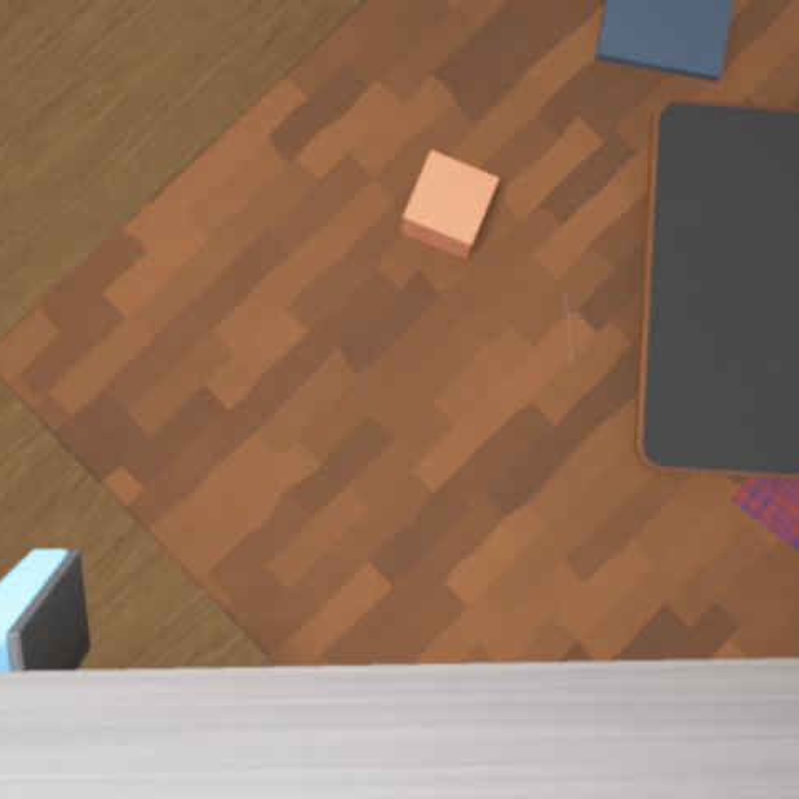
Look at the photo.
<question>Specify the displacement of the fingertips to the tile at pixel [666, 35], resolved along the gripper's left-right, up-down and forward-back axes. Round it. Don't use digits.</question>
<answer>ten centimetres right, nine centimetres up, thirty-five centimetres forward</answer>
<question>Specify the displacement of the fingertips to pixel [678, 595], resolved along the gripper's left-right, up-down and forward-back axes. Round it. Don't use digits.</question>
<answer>ten centimetres right, fourteen centimetres down, twenty-eight centimetres forward</answer>
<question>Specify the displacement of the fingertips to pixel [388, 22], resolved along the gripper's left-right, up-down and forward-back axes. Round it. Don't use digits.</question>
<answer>two centimetres left, ten centimetres up, thirty-six centimetres forward</answer>
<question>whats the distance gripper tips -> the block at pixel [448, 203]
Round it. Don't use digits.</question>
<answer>thirty centimetres</answer>
